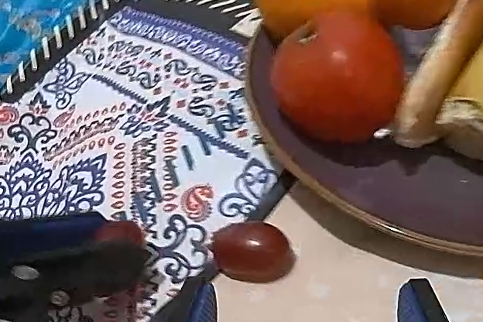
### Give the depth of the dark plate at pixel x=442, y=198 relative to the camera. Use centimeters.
16.9 cm

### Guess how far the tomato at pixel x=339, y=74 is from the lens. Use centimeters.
15.5 cm

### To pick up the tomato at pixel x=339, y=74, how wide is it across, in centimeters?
4.7 cm

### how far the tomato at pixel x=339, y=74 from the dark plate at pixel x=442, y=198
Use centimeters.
5.8 cm

